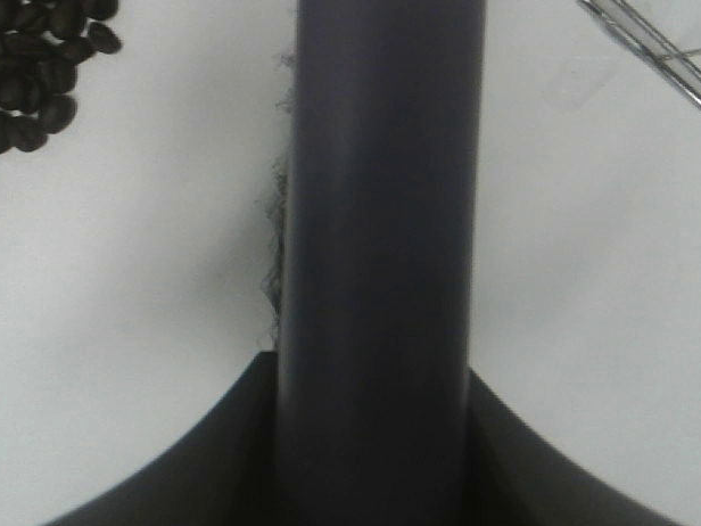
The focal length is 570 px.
I want the one farther from the camera, the coffee bean at pixel column 34, row 59 or the brush at pixel column 381, row 195. the coffee bean
What depth would a depth sensor at the camera report for point column 147, row 56? I need it in cm. 15.1cm
Quick one: depth of point column 54, row 319? I need it in cm. 16.2cm
distance from camera to point column 574, row 99? I need it in cm. 18.8cm
how far the coffee bean at pixel column 34, row 59 from point column 419, row 492
I need it in cm. 13.7cm
Could you estimate how far point column 419, row 492 is from the camera? I need it in cm. 7.9cm
